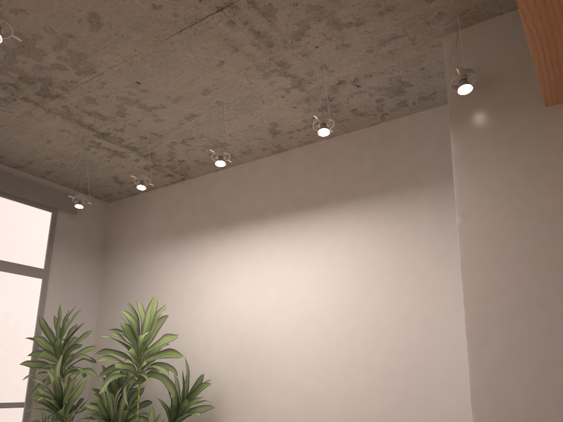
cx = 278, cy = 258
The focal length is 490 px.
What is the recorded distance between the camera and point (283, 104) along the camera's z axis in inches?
137

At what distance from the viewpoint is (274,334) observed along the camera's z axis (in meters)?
3.86

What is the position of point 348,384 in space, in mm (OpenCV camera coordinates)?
(497, 891, 3409)

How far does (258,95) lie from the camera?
3391 millimetres

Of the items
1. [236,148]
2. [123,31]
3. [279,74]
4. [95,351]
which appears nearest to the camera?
[123,31]

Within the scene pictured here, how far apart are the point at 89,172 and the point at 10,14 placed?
2135 mm

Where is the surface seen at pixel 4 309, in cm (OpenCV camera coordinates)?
(-249, 46, 442)

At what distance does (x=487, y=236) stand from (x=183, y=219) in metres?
3.07

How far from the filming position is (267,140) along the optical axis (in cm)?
402

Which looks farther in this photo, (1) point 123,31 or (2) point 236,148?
(2) point 236,148

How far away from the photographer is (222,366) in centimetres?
409

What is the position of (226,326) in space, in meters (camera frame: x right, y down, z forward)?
(-0.44, 0.58, 4.16)

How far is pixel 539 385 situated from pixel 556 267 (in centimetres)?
54

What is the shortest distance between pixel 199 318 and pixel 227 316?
0.33 meters

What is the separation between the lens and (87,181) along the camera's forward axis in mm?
4935

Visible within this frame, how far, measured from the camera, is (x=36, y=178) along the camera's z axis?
15.9ft

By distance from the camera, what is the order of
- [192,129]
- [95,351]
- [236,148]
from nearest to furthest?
[192,129] → [236,148] → [95,351]

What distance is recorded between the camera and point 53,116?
3.72m

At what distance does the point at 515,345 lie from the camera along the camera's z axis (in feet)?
7.30

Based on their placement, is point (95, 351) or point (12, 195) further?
point (95, 351)

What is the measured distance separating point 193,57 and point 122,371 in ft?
8.57

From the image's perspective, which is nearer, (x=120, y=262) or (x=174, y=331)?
(x=174, y=331)

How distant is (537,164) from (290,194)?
2075mm
